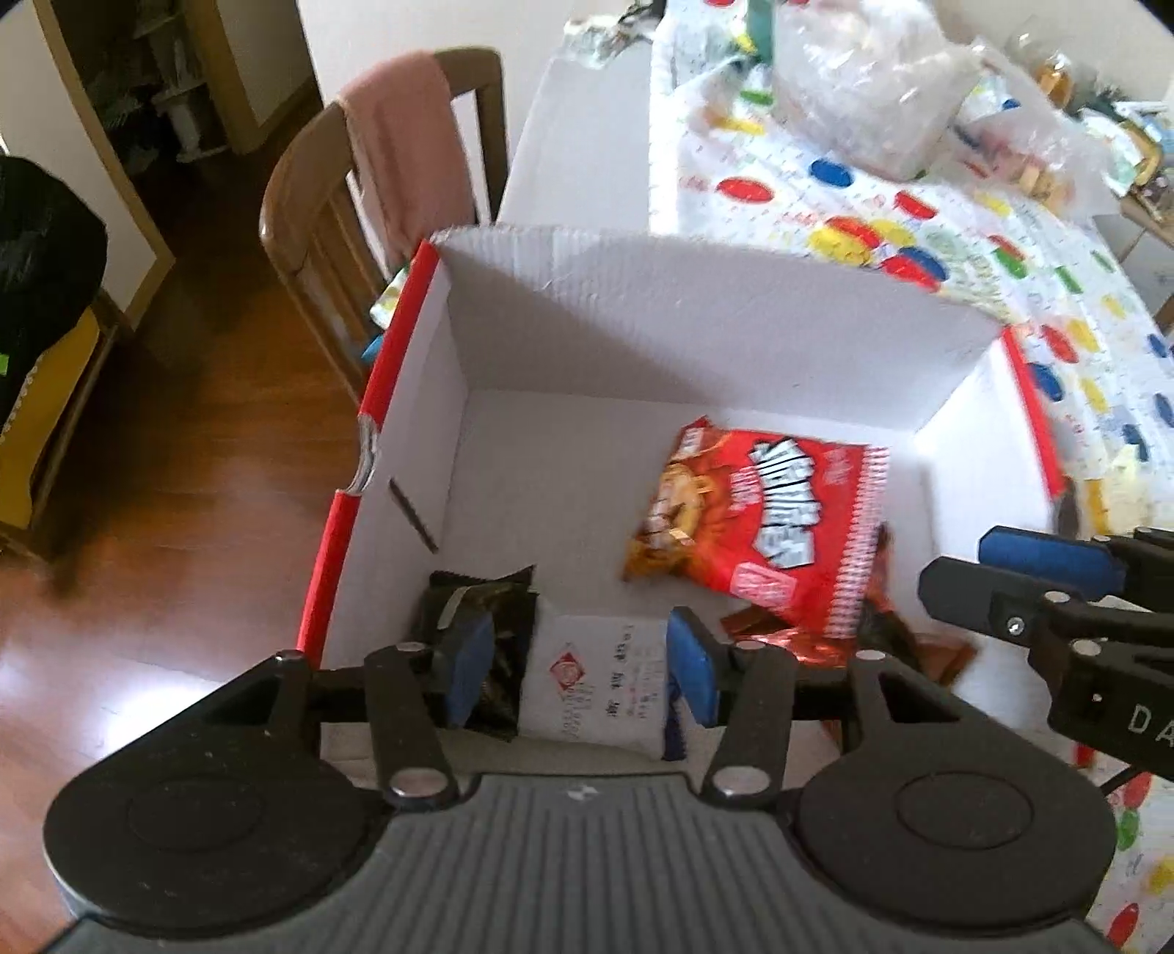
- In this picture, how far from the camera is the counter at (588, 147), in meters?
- approx. 0.420 meters
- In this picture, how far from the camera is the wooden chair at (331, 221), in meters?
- approx. 0.491 meters
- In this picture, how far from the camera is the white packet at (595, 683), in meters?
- approx. 0.219 meters
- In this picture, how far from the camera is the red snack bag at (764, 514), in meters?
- approx. 0.224 meters
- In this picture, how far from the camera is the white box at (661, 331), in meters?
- approx. 0.250 meters
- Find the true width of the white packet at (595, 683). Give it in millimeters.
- approx. 59 millimeters
